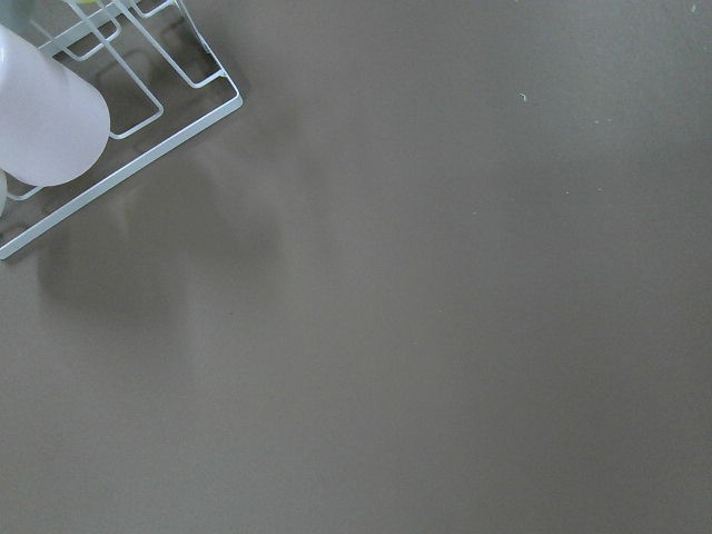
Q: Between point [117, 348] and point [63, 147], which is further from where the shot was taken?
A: Point [117, 348].
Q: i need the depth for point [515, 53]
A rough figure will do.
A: ~420 millimeters.
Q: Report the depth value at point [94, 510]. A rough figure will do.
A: ~374 millimeters.
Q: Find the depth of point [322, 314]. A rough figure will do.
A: ~392 millimeters.
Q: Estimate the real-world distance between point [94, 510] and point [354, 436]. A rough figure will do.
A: ~196 millimeters.
